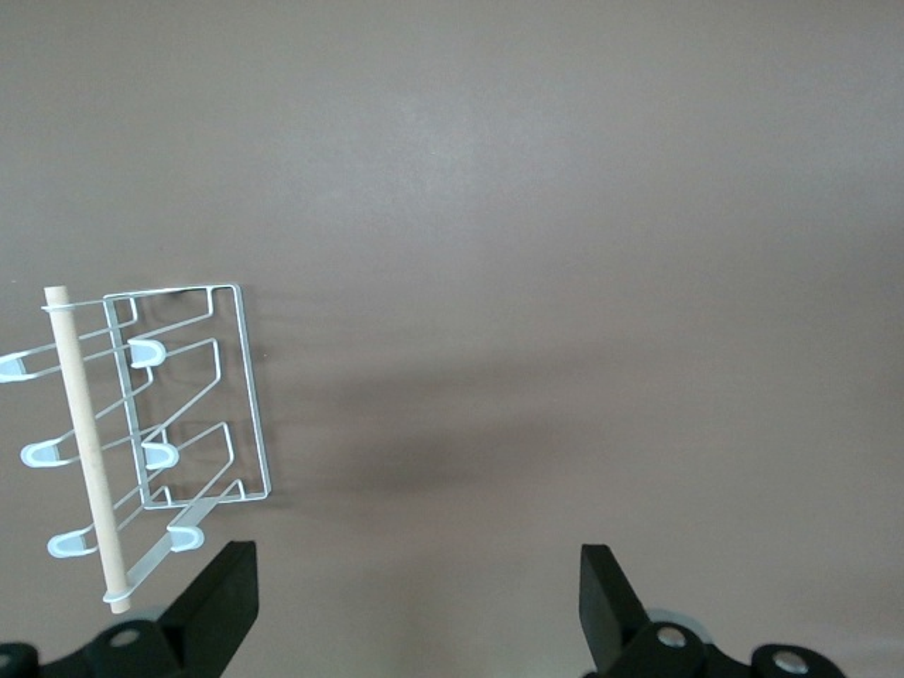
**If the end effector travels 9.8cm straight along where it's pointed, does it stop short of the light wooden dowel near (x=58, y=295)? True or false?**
true

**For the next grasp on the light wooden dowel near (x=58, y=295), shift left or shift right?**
left

